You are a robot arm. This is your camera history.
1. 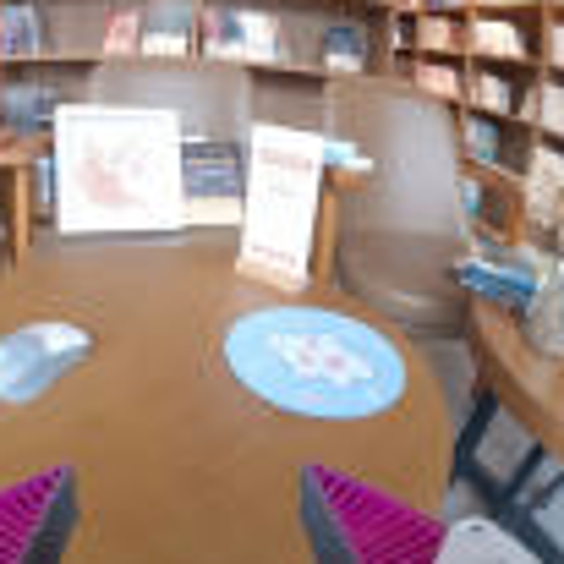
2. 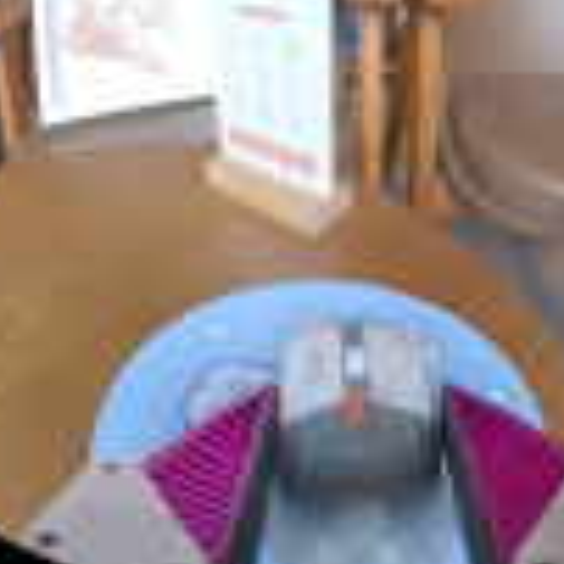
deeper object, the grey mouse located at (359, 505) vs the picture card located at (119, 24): picture card
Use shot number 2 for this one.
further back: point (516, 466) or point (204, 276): point (204, 276)
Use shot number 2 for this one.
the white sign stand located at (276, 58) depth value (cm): 26.3
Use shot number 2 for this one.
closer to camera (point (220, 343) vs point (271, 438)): point (271, 438)
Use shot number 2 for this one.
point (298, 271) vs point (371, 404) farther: point (298, 271)
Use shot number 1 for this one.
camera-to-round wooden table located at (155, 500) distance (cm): 31.8
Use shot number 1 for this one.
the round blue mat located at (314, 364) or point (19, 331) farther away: round blue mat located at (314, 364)
